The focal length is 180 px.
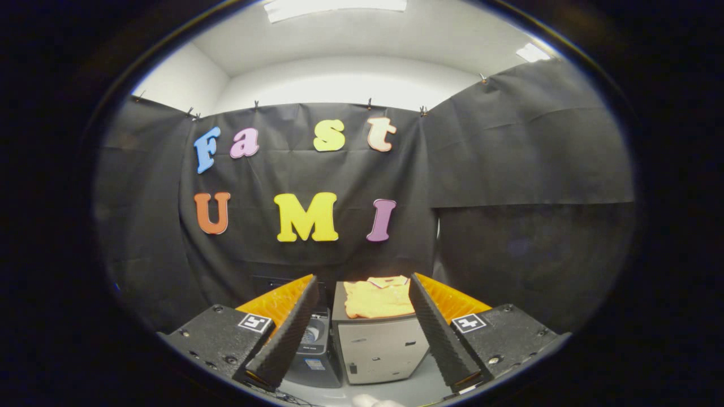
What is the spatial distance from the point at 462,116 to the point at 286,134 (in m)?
1.063

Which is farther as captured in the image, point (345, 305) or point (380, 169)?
point (380, 169)

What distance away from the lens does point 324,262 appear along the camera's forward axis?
1032 millimetres

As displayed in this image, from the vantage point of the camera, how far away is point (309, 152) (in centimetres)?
102.2

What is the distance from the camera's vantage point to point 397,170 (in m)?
1.119

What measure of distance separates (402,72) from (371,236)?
155.5 centimetres

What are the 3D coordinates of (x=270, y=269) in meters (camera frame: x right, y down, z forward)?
(-0.607, 0.464, 0.961)

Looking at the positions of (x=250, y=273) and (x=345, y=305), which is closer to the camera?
(x=345, y=305)

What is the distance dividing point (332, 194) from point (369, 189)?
22.4cm

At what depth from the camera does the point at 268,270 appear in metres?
0.959

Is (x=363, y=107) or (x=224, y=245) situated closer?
(x=224, y=245)

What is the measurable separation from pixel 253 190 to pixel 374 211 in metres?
0.762

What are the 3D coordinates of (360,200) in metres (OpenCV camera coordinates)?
(-0.043, -0.032, 1.084)

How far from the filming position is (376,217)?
1105 mm

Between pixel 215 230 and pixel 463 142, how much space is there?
1.646m

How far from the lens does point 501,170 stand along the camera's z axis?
0.613 meters

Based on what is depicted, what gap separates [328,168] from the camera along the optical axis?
41.18 inches

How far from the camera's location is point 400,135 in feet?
3.741

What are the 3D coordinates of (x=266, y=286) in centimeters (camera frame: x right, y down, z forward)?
(-47.1, 43.4, 67.6)

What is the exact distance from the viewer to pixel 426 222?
1.088 meters

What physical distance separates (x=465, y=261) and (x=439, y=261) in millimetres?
217
